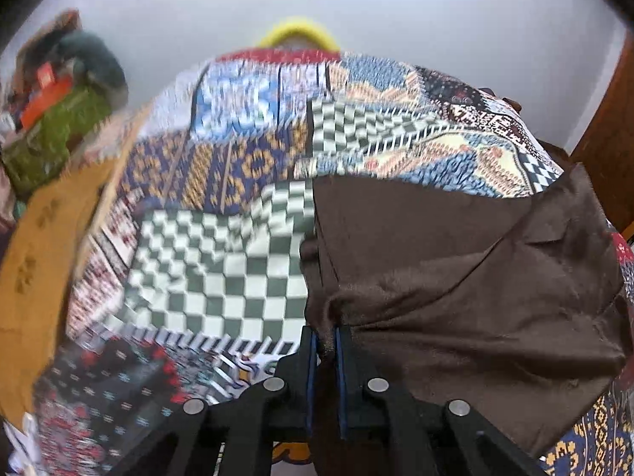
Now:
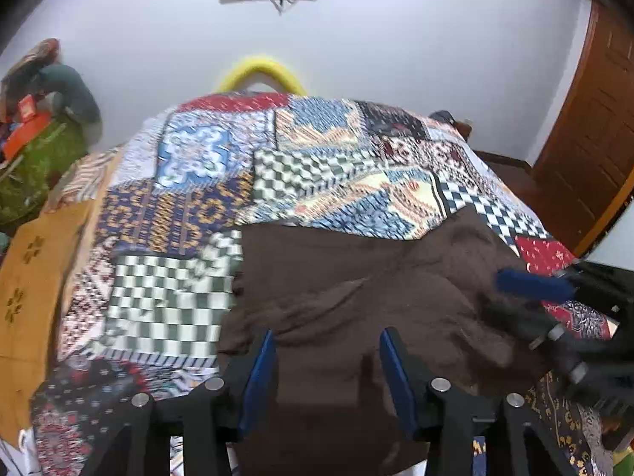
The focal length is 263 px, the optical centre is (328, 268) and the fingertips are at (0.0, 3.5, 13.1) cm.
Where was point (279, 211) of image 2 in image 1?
[346, 165]
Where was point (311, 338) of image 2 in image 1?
[421, 323]
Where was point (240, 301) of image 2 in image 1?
[314, 269]
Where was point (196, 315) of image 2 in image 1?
[245, 285]
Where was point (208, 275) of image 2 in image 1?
[267, 234]
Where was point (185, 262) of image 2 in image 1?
[226, 220]
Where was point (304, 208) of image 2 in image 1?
[376, 164]
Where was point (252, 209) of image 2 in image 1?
[312, 160]
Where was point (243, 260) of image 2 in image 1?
[315, 216]
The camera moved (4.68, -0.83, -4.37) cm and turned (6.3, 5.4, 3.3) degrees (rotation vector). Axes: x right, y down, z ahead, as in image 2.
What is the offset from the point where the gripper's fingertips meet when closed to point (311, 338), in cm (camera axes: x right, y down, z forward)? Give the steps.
In image 1: (421, 323)
Lens distortion: small
Corrected for the turn = (421, 323) rotated by (-6.3, -5.4, -3.3) degrees = (400, 347)
Shift in x = 400 − 311 = 89 px
Pixels from centre = 400 − 328 = 72 px
Depth = (focal length × move right − pixels from centre × move ahead) / shift = (263 × 4.68 − 72 × (-4.37)) / 89 = (1230.84 − (-314.64)) / 89 = 1545.48 / 89 = 17.4 cm
Right of the camera = (x − centre x) × depth / focal length = (311 − 328) × 17.4 / 263 = -1.1 cm
Down from the camera = (y − centre y) × depth / focal length = (338 − 268) × 17.4 / 263 = 4.6 cm
Offset = (right, down, depth) − fingertips = (-1.1, 4.6, 17.4) − (0.0, 3.5, 13.1) = (-1.1, 1.1, 4.3) cm
Between the fingers? no
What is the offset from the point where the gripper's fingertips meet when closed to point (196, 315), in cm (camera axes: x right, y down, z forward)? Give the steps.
In image 1: (245, 285)
Lens distortion: too large to triangulate
Depth by eye ≈ 20.8 cm
Right of the camera ≈ -11.7 cm
Down from the camera ≈ 4.2 cm
Offset = (right, down, depth) − fingertips = (-11.7, 4.2, 20.8) − (0.0, 3.5, 13.1) = (-11.7, 0.7, 7.7) cm
Between the fingers? no
